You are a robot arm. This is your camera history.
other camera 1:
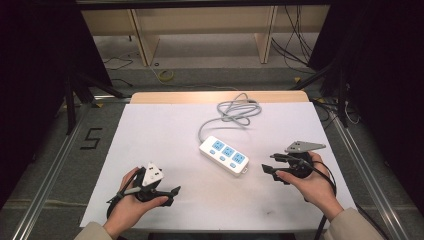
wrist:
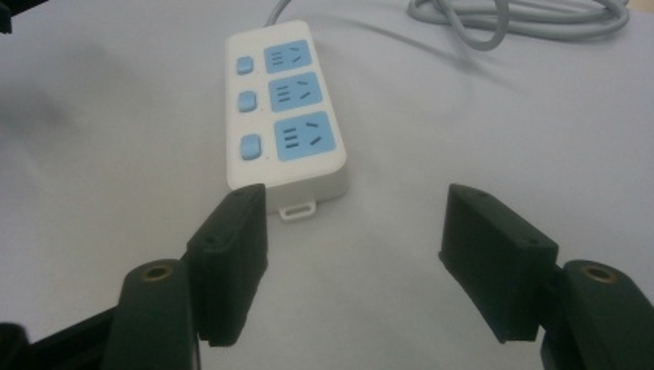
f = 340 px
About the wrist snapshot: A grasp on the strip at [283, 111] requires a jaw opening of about 7.2cm.
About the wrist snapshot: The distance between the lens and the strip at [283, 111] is 21.9cm.
